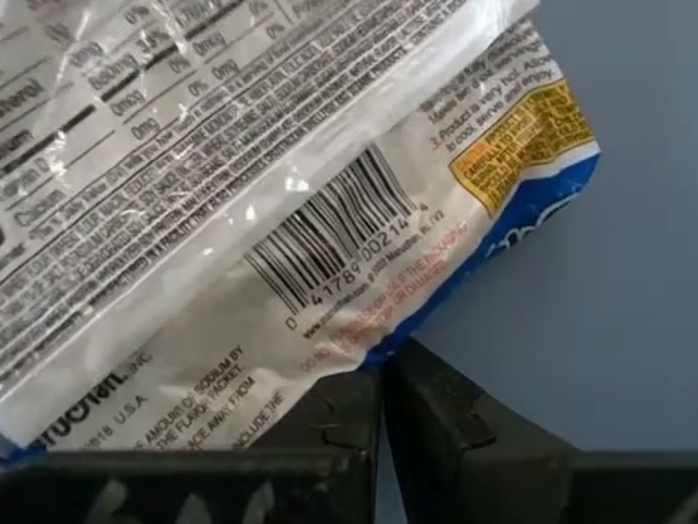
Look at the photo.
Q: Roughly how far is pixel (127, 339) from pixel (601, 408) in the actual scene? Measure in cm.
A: Roughly 10cm.
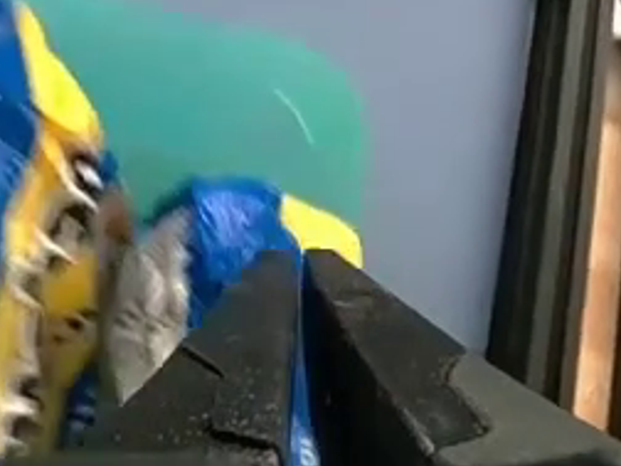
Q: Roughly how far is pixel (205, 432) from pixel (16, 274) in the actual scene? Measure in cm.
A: Roughly 7cm.
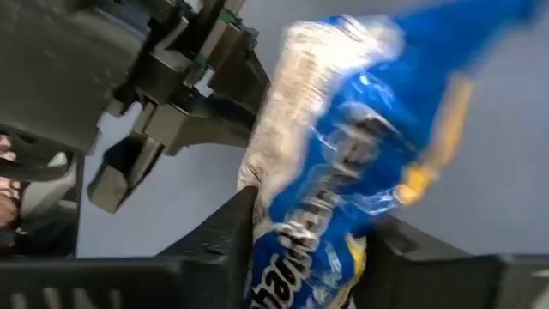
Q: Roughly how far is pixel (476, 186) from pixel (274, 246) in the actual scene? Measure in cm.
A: Roughly 9cm.
